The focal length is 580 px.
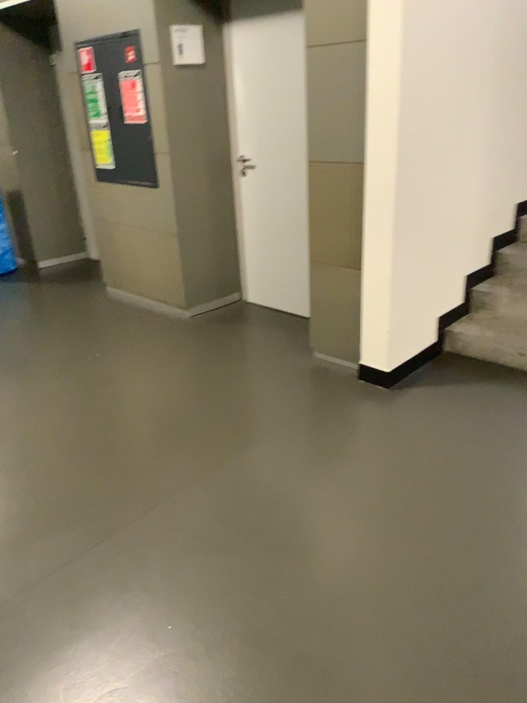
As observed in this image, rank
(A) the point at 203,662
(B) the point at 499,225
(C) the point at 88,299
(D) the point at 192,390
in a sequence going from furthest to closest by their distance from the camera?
(C) the point at 88,299
(B) the point at 499,225
(D) the point at 192,390
(A) the point at 203,662

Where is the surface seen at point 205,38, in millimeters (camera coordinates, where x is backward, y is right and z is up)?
(-3514, -341, 1845)

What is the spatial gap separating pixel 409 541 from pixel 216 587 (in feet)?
2.16

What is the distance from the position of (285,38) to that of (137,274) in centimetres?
193

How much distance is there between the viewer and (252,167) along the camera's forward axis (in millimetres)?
3912

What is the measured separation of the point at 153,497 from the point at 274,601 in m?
0.68

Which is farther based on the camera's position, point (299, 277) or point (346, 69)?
point (299, 277)

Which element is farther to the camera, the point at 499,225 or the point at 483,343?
the point at 499,225

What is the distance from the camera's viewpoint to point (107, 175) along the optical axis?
169 inches

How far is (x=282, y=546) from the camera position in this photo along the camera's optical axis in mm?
1959

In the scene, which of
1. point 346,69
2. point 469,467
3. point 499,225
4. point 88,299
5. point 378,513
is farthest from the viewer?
point 88,299

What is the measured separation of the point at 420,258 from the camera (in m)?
2.77

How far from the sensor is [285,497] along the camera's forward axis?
2193 mm

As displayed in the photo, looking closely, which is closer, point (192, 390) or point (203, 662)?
point (203, 662)

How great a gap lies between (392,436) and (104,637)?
1402 millimetres

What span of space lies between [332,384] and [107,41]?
2690 millimetres

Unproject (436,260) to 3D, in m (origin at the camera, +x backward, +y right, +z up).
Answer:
(-2.89, 0.87, 0.41)

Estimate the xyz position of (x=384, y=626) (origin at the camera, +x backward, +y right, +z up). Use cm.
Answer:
(-165, 35, -80)

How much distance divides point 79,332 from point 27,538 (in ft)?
6.49

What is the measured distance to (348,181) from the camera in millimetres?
2824

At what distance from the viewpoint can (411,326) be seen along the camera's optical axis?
2.90 meters

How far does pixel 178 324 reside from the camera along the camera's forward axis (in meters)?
3.91

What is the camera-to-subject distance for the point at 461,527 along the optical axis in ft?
6.56
